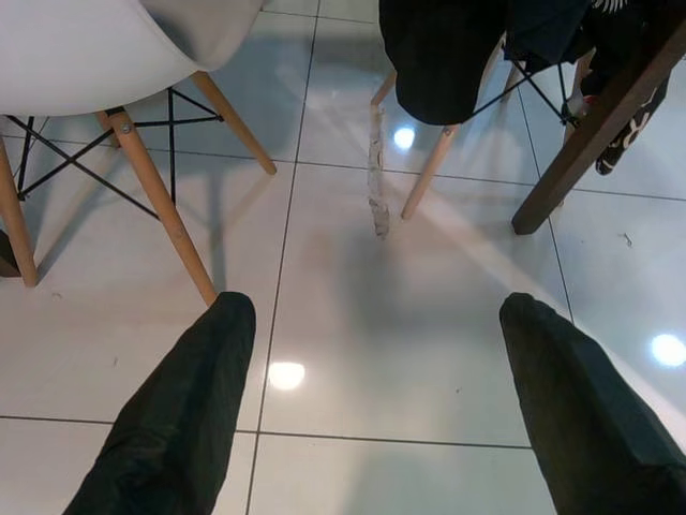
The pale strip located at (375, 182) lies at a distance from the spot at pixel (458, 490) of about 57.8 cm.
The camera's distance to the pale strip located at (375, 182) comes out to 91.6 cm.
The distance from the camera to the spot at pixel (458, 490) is 63.9 cm.
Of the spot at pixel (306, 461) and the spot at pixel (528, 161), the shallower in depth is the spot at pixel (306, 461).
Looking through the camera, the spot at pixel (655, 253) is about 89.5 cm away.
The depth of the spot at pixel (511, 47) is 44.1 cm.
